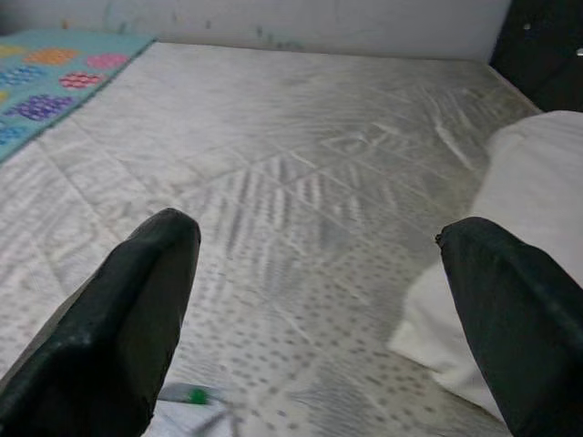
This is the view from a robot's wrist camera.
- further back: the spot at pixel [143, 69] or the spot at pixel [66, 309]: the spot at pixel [143, 69]
- the spot at pixel [52, 59] z-depth: 114.2 cm
- measured depth of the spot at pixel [342, 376]: 43.5 cm
- straight-line distance the spot at pixel [143, 69] to the spot at pixel [342, 376]: 106.5 cm
- distance the spot at pixel [52, 59] to the spot at pixel [317, 343]: 120.3 cm
- the spot at pixel [317, 343] depth estimate: 46.5 cm
- the spot at pixel [299, 400] camera distance: 41.2 cm
- depth to the spot at pixel [481, 414]: 41.0 cm
